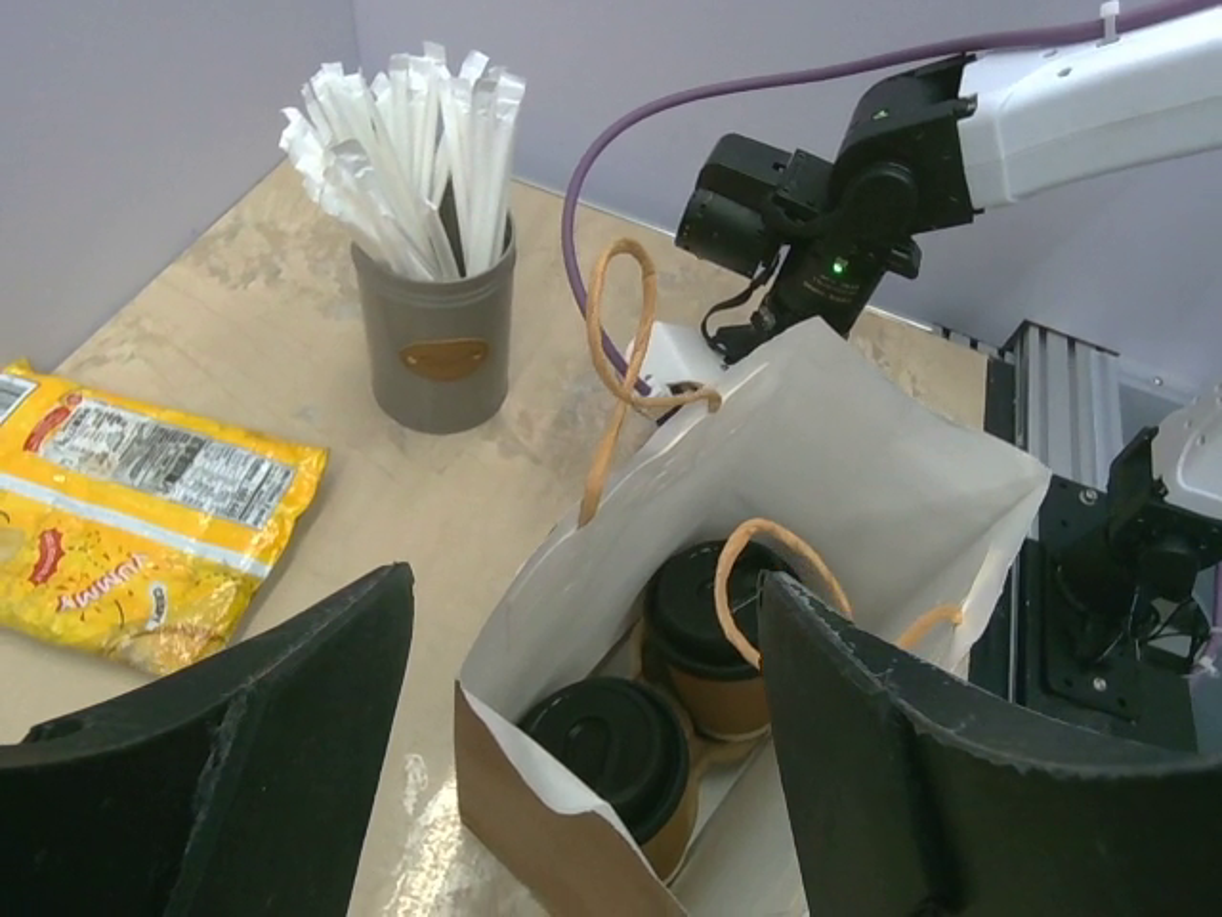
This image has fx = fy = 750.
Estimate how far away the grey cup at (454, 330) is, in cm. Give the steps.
Real span ~ 9.8 cm
Edges: (369, 344), (511, 322)
Span in pixels = sqrt((511 - 369)**2 + (344 - 322)**2) = 144 px
Distance = focal length * real span / span in pixels = 750 * 9.8 / 144 = 51.0 cm
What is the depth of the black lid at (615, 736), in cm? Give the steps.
Real span ~ 7.5 cm
Edges: (565, 688), (680, 799)
Span in pixels = sqrt((680 - 565)**2 + (799 - 688)**2) = 160 px
Distance = focal length * real span / span in pixels = 750 * 7.5 / 160 = 35.2 cm
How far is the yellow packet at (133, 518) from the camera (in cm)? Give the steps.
Real span ~ 16.4 cm
Edges: (95, 652), (165, 410)
Span in pixels = sqrt((165 - 95)**2 + (652 - 410)**2) = 252 px
Distance = focal length * real span / span in pixels = 750 * 16.4 / 252 = 48.8 cm
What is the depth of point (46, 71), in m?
0.464
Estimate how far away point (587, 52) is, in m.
0.685
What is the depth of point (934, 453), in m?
0.305
